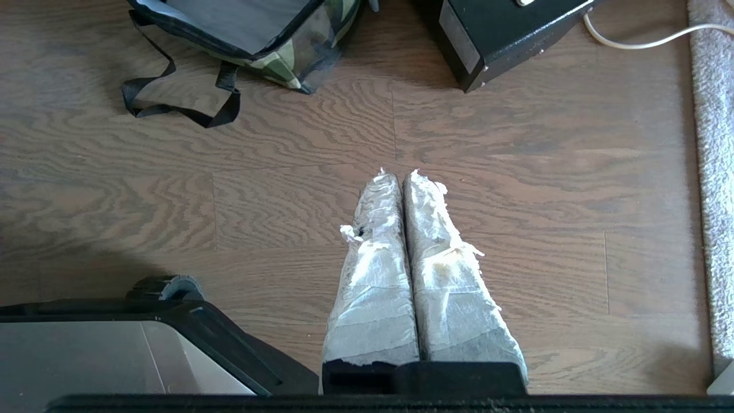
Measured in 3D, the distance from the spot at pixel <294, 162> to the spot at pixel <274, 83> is 13.3cm.
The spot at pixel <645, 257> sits 56.2cm from the camera.
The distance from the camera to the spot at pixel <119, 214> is 61.3cm.
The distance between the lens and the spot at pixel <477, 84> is 54.3cm.
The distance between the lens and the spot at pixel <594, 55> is 56.8cm.
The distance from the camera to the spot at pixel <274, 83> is 59.8cm.
